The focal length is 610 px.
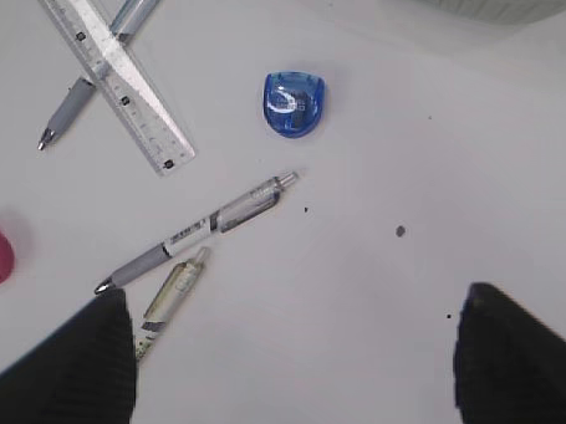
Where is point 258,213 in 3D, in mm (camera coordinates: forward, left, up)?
(388, 16, -1)

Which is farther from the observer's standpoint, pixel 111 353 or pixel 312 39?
pixel 312 39

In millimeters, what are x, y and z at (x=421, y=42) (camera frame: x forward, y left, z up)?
(374, -86, 105)

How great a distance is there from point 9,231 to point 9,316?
5.6 centimetres

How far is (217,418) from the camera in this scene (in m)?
0.397

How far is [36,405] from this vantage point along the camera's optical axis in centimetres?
8.1

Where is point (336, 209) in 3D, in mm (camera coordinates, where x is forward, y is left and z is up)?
(383, -34, 2)

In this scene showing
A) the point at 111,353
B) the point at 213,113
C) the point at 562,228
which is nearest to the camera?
the point at 111,353

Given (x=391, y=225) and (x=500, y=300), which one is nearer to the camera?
(x=500, y=300)

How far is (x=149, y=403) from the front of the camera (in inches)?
15.89

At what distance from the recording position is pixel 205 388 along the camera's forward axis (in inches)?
15.66

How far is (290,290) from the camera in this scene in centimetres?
38.8

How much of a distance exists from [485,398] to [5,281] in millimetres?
383

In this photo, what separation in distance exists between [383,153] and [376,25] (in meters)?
0.081

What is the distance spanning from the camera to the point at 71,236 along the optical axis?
1.349 ft

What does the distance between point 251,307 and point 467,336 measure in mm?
288

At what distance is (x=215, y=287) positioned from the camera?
0.396 meters

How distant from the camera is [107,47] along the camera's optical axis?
40.1 cm

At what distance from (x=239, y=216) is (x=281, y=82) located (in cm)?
8.8

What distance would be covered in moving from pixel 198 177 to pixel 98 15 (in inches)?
5.01

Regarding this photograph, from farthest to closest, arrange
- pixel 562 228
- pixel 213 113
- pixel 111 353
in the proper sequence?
pixel 213 113 > pixel 562 228 > pixel 111 353

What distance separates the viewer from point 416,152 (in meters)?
0.375

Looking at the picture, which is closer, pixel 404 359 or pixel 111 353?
pixel 111 353
